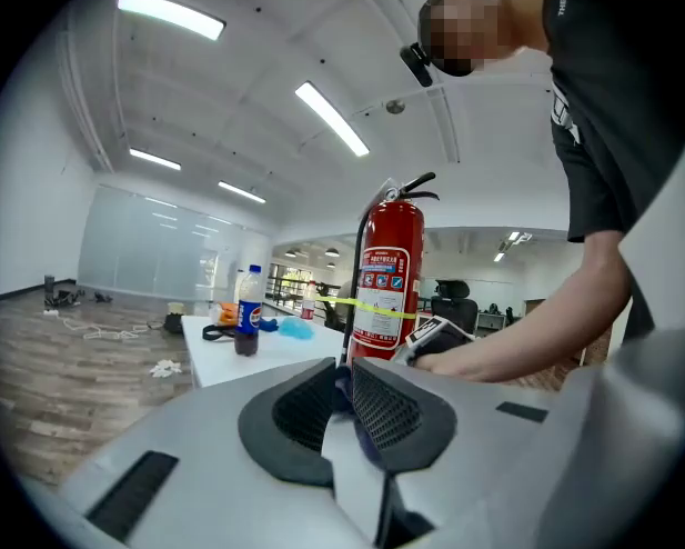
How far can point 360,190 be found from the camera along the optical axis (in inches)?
140.62

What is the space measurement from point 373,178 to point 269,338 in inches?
149.18

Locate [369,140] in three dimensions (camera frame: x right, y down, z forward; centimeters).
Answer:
(49.0, -248.4, 261.1)

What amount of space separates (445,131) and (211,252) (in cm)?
577.2

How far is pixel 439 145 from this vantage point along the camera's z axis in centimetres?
226.1

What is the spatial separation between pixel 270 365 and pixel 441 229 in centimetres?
306.6

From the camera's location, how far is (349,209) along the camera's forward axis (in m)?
3.73

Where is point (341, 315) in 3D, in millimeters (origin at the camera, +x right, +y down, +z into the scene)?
(-19, 676, 2739)

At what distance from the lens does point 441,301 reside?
1385mm

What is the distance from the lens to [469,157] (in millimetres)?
2141

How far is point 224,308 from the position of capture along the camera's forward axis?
0.50 meters

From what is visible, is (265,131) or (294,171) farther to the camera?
(294,171)

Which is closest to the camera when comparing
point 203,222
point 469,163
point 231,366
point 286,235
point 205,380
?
point 205,380

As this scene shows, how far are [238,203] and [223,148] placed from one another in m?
1.76

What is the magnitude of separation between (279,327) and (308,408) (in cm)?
63.8

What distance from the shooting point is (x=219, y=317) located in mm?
473

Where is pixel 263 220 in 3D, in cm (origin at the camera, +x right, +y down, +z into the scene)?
(-261.8, -179.5, 515.0)

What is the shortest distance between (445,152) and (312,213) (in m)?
3.47

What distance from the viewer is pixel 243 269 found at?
15.376ft

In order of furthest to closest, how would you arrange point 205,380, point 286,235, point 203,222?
point 286,235 → point 203,222 → point 205,380

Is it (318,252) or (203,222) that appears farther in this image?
(318,252)

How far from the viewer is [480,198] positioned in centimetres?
213.0
